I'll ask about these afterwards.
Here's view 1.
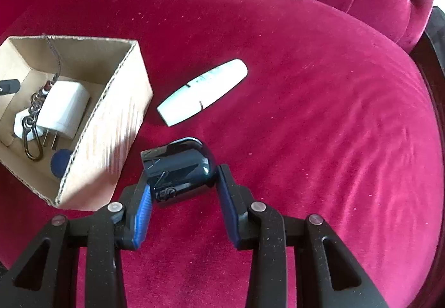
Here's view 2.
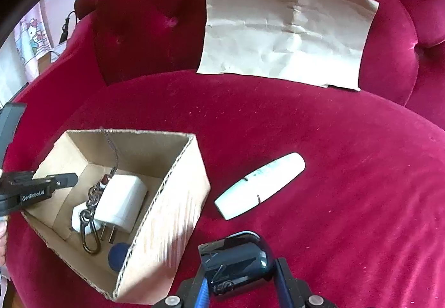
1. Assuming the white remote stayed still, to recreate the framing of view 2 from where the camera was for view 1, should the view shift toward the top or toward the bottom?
toward the top
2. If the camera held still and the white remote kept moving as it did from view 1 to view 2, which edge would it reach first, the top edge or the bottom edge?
the bottom edge
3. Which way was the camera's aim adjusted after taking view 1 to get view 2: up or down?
up
